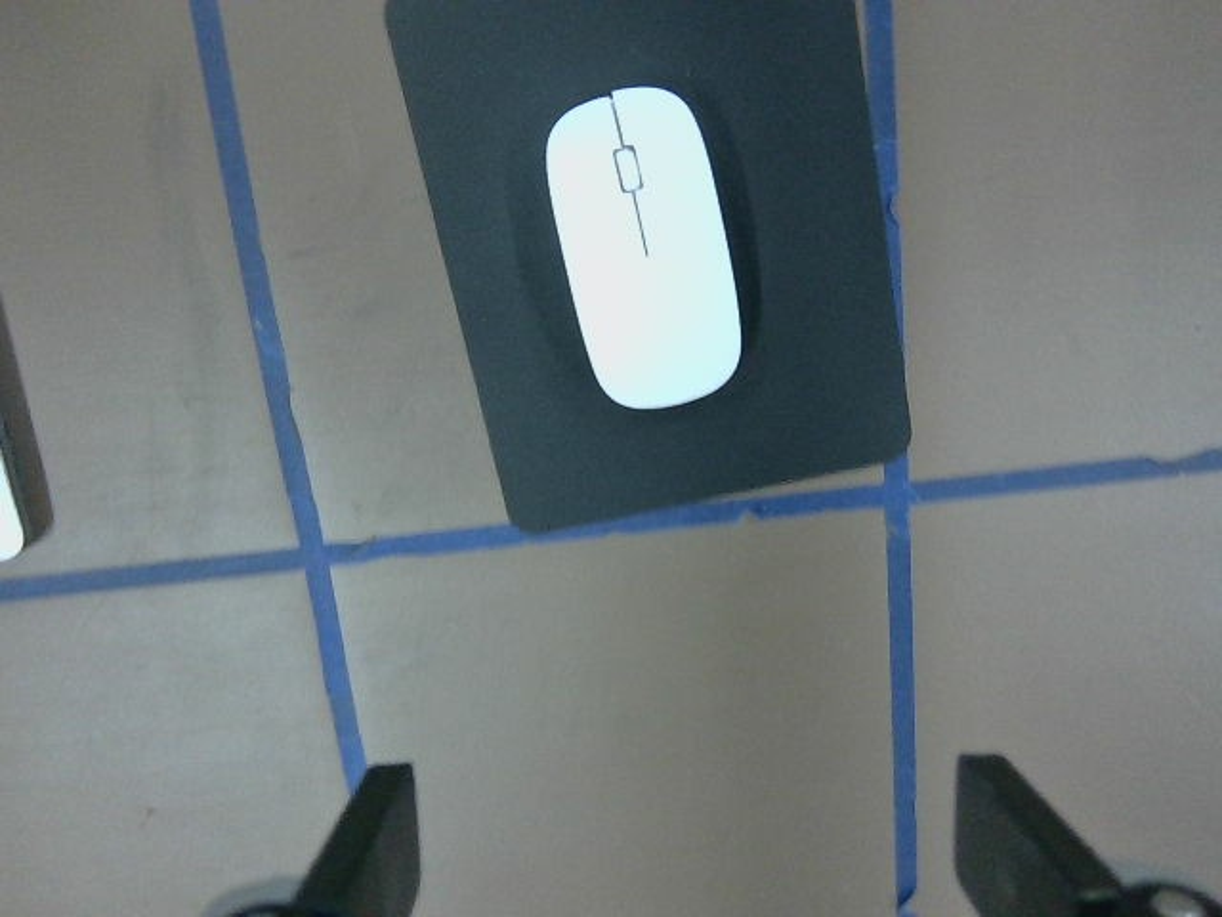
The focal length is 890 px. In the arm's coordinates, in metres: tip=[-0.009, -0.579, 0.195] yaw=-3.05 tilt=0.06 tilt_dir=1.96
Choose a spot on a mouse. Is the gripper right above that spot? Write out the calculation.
Mouse: at (631, 172)
Spot straight below the gripper: (636, 518)
Offset right in the picture ≈ -0.001 m
Offset up in the picture ≈ 0.131 m
Picture right, in the arm's axes = (cos(yaw), sin(yaw)) = (cos(-3.05), sin(-3.05)) = (-0.996, -0.091)
Picture up, in the arm's axes = (-sin(yaw), cos(yaw)) = (0.091, -0.996)
Move = offset right · picture right + offset up · picture up = -0.001 · (-0.996, -0.091) + 0.131 · (0.091, -0.996) = (0.013, -0.130) m
Goal = tip + move = (-0.009, -0.579) + (0.013, -0.130) = (0.004, -0.709) m
Length of the move = √(0.013² + (-0.130)²) = 0.131 m
Lined up (within 0.02 m)? 0.131 ≥ 0.02, so no
